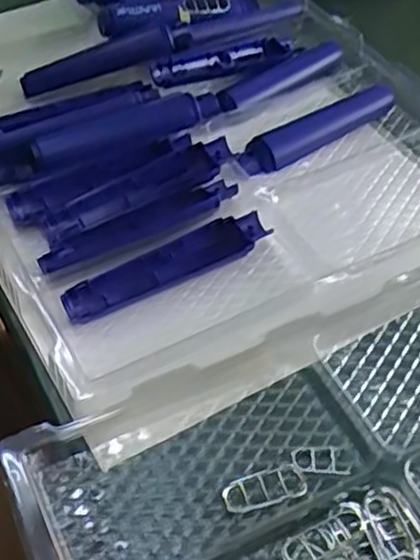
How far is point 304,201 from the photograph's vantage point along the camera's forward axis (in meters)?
0.58

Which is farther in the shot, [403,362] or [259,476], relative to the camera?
[403,362]

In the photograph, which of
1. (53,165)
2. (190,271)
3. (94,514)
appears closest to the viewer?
(94,514)

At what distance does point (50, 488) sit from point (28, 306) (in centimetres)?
13.9

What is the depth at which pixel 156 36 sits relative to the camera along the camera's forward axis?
0.68 m

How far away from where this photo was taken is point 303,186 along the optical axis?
1.955 feet

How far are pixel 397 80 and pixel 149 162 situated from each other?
0.27 metres

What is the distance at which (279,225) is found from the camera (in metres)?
0.55

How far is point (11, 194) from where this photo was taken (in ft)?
1.83

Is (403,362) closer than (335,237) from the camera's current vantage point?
Yes

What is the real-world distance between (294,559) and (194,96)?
42.0 cm

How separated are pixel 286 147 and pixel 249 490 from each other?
0.33 m

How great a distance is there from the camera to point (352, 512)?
15.58 inches

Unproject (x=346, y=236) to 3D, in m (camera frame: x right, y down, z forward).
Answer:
(0.108, -0.034, 0.549)

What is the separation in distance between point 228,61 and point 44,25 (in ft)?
0.69

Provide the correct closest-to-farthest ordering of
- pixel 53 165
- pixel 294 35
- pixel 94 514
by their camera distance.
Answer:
pixel 94 514, pixel 53 165, pixel 294 35

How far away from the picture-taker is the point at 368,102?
0.67 meters

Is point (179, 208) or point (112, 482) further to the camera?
point (179, 208)

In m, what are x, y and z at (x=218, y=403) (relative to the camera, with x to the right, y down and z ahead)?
(0.005, 0.083, 0.453)

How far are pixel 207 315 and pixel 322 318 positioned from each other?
8.7cm

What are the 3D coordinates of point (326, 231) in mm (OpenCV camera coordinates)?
(93, -38, 552)

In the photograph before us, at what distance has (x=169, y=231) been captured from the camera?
0.54m

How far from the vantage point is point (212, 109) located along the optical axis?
639 mm
